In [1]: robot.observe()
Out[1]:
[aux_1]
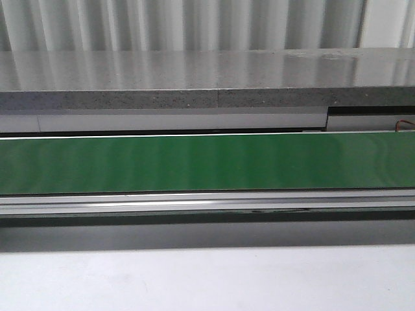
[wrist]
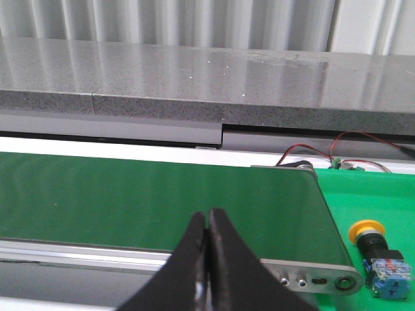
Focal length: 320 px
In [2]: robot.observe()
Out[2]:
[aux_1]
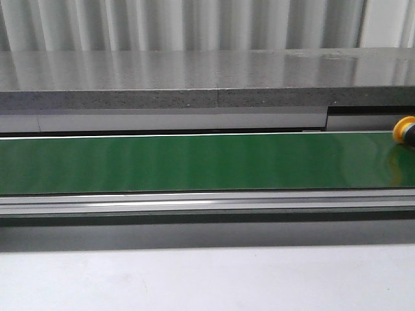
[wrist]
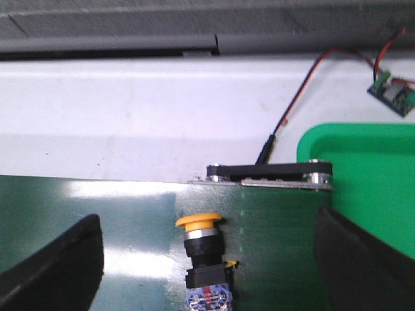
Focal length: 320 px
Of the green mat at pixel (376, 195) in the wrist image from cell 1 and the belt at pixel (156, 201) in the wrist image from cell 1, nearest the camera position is the belt.
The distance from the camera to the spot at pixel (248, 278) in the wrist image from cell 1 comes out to 7.2 cm.
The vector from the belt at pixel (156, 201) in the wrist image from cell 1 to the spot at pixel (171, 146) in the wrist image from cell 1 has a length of 28.6 cm.
